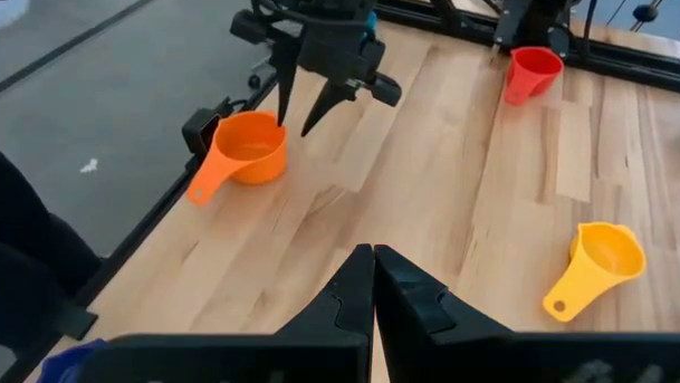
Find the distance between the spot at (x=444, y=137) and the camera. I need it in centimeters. 51.5 centimeters
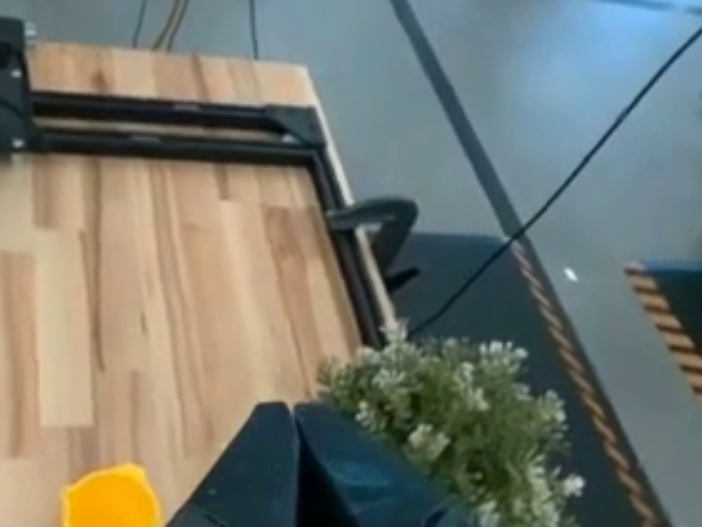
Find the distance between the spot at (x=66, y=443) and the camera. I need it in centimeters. 59.3 centimeters
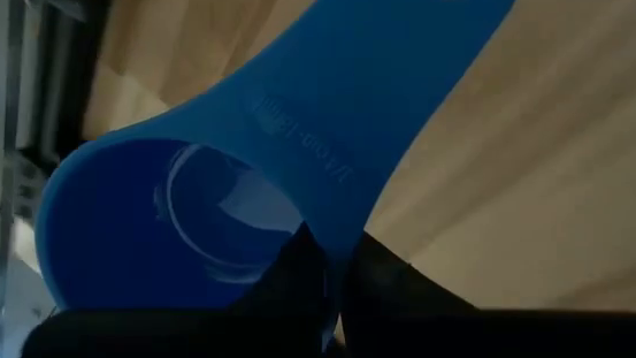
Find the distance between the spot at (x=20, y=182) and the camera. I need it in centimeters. 21.3 centimeters
